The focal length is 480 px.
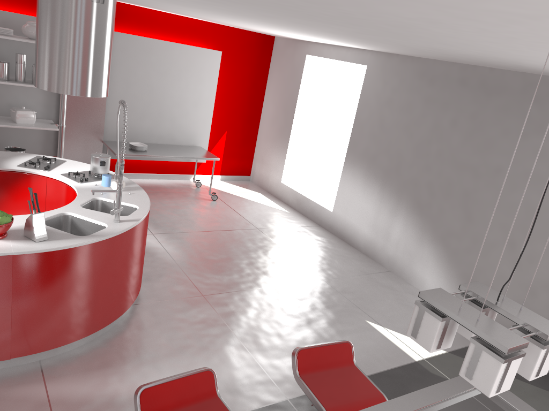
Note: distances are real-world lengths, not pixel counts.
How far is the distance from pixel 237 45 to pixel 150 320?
5270 millimetres

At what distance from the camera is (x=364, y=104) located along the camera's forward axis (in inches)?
251

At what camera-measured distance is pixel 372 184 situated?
629 centimetres

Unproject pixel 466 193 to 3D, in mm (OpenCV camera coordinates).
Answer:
(2072, -124, 5127)

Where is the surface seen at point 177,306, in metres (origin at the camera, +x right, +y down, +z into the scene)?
(-0.88, 0.92, 4.33)

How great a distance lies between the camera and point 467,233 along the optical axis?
16.8ft

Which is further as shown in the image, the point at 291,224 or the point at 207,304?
the point at 291,224

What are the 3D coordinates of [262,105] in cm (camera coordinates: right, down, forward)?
(-22, -179, 849)

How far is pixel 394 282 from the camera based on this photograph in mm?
5744

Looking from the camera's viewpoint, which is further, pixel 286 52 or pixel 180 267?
pixel 286 52

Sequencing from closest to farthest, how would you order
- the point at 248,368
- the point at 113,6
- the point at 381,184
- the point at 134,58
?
the point at 248,368, the point at 113,6, the point at 381,184, the point at 134,58

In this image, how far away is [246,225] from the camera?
6659 mm

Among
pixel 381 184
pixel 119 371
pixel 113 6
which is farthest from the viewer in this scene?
pixel 381 184

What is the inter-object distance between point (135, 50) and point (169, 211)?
2342 mm

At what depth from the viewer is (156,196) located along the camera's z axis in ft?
23.3

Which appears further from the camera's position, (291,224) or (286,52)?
(286,52)

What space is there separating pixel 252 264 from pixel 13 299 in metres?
2.83

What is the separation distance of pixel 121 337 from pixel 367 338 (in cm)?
218

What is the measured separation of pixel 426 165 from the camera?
219 inches

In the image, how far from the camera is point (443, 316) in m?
1.39

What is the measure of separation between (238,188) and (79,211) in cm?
468

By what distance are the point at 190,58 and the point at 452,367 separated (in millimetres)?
5513

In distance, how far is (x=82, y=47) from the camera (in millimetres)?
4078
